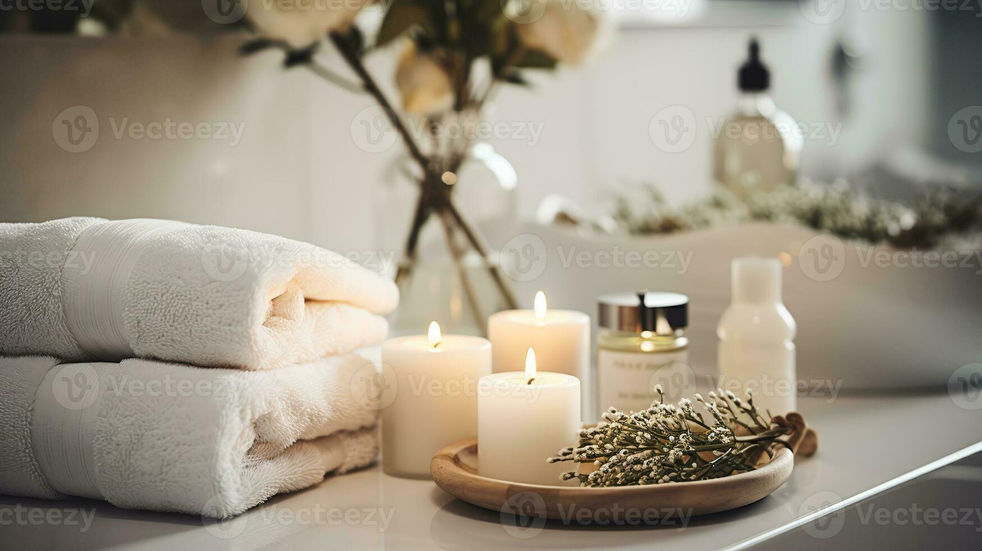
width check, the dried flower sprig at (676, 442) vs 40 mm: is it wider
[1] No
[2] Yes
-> [2] Yes
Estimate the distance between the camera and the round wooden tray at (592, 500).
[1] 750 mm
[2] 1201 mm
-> [1] 750 mm
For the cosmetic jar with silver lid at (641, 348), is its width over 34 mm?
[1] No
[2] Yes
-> [2] Yes
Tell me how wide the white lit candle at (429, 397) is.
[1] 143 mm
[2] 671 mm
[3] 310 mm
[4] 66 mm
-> [4] 66 mm
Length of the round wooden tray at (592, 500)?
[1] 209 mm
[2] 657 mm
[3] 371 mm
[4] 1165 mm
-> [1] 209 mm
